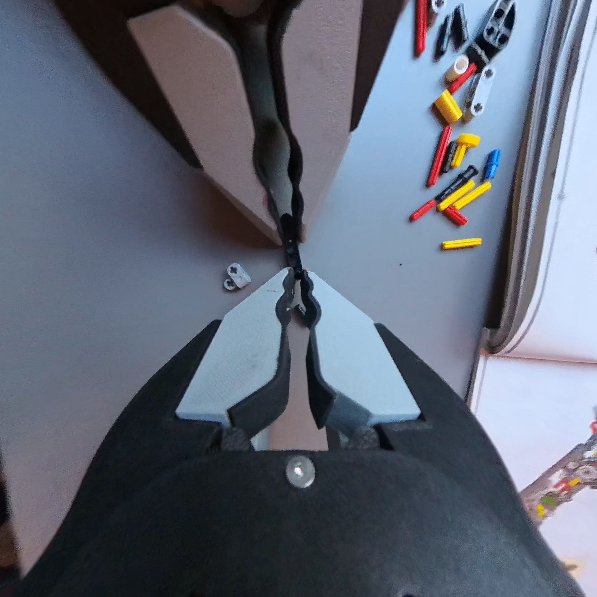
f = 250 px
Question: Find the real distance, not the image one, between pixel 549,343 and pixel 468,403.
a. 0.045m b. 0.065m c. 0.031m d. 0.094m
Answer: b

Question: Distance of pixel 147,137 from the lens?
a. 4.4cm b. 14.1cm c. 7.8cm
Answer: b

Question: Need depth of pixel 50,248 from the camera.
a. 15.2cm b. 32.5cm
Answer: a

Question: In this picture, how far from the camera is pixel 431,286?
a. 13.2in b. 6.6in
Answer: b

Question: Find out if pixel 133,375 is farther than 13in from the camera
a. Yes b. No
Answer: b

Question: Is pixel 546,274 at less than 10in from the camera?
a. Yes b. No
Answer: a

